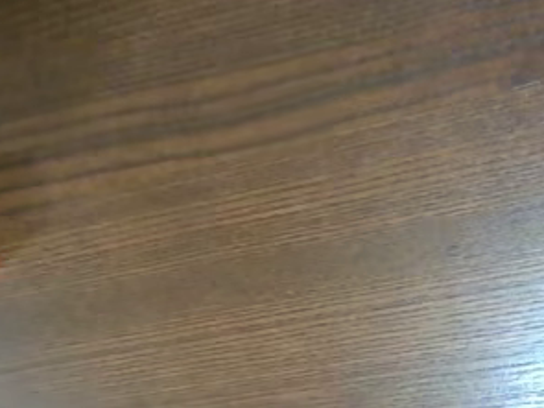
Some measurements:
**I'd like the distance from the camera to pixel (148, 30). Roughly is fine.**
Looks like 23 centimeters.

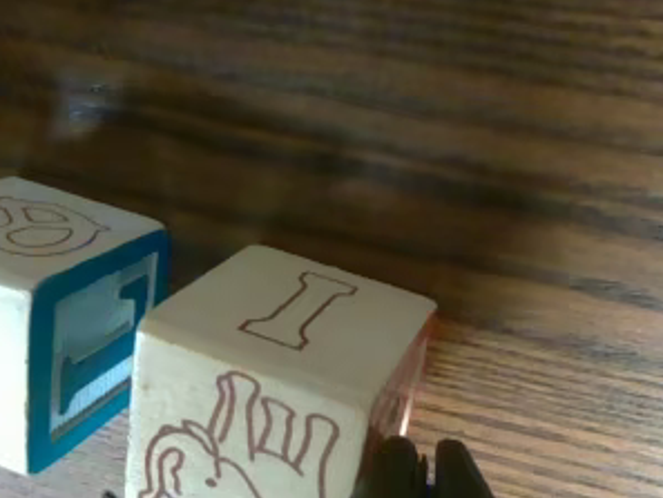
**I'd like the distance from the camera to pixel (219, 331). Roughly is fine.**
Looks like 9 centimeters.

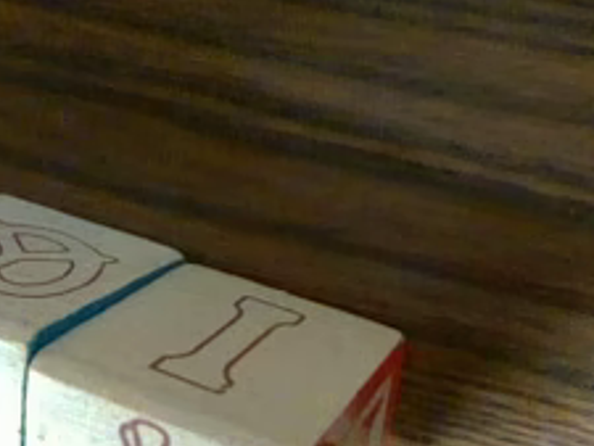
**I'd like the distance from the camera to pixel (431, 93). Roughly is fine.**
Looks like 9 centimeters.

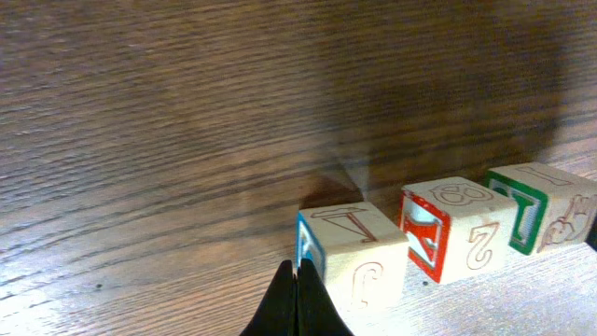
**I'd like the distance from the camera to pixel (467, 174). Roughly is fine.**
Looks like 14 centimeters.

